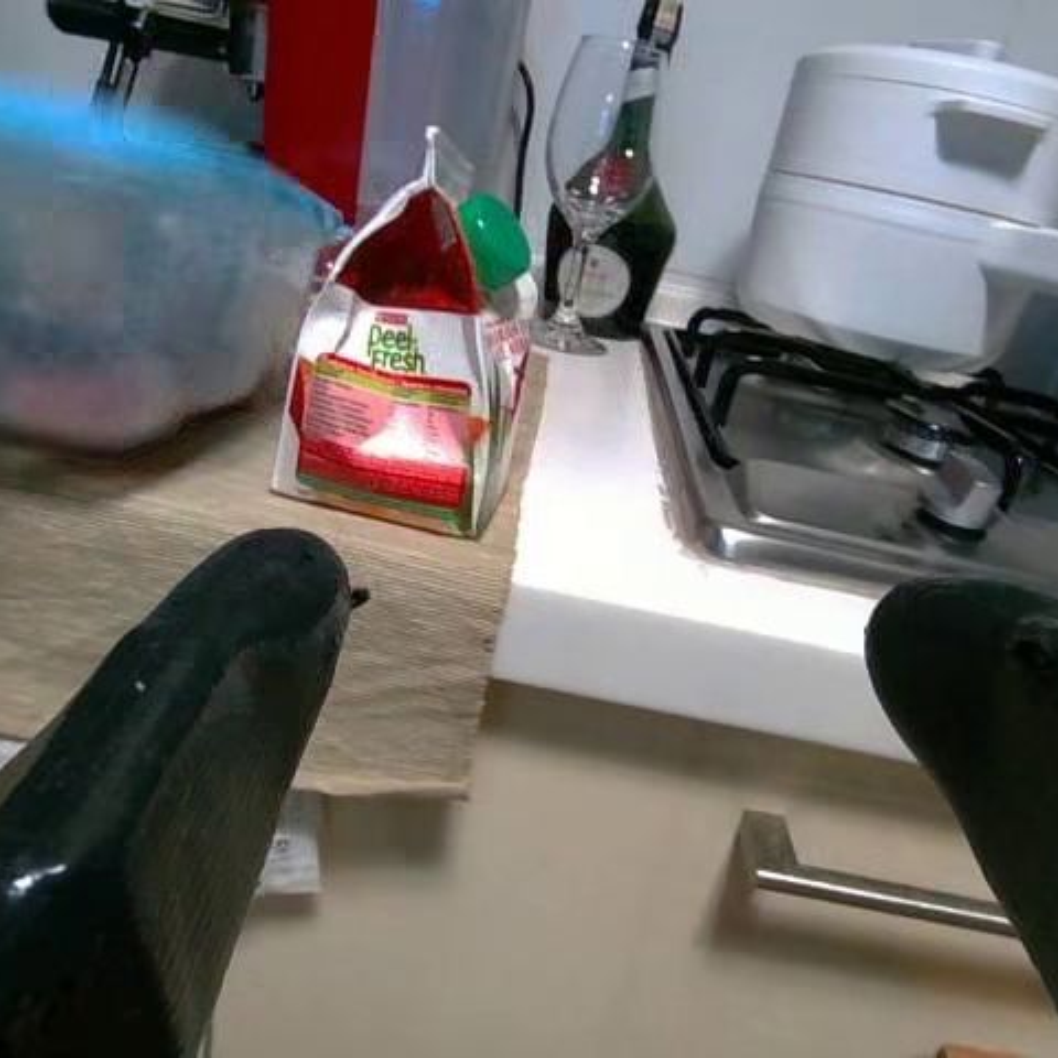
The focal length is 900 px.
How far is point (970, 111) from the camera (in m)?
0.477
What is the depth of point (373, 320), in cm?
25.6
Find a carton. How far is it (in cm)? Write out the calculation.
Pixel: (402, 375)
Opposite edges: (380, 519), (451, 145)
Apparent size = sqrt((451 - 380)^2 + (519 - 145)^2) = 381 px
Actual size: about 11.0 cm
Distance = focal length * actual size / apparent size = 900 * 11.0 / 381 = 26.0 cm
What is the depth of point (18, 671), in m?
0.264
